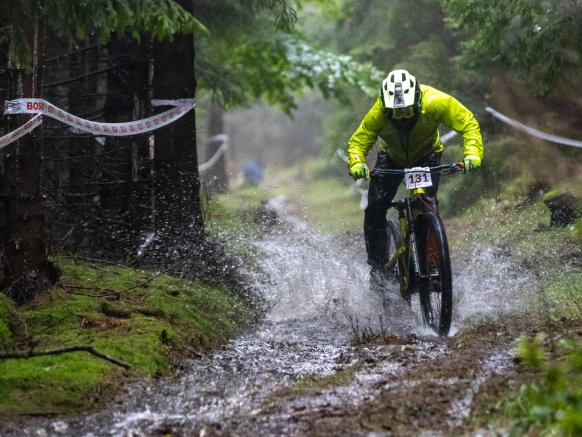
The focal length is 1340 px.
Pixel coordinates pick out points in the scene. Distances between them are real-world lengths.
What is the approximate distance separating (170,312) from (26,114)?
2313mm

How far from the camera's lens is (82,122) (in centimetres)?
1375

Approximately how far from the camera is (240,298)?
15.8 metres

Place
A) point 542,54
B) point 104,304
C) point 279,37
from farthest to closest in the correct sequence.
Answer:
1. point 279,37
2. point 542,54
3. point 104,304

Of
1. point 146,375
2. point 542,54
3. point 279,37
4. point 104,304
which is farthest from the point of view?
point 279,37

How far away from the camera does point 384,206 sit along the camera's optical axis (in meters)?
13.4

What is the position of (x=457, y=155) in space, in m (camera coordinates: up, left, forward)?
(1.18, -3.14, 25.19)

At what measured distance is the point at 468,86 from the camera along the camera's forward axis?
2479cm

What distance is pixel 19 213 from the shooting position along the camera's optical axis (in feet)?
37.6

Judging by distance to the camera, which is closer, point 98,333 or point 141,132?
point 98,333

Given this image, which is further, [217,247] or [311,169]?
[311,169]

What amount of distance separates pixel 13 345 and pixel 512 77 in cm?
1274

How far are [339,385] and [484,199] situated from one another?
17.0 metres

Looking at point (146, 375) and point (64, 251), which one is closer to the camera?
point (146, 375)

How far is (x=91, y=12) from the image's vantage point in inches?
478

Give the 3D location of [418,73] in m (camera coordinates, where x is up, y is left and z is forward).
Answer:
(2.71, -2.38, 25.04)

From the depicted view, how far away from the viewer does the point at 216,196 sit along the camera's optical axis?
90.9ft

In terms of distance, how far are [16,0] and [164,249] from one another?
6.50 meters

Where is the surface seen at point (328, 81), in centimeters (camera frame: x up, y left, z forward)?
(268, -74, 2627)

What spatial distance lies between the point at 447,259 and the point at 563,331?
2.11 m

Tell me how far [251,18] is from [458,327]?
10567 millimetres

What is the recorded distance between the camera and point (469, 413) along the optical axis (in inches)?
253

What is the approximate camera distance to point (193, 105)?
58.4ft
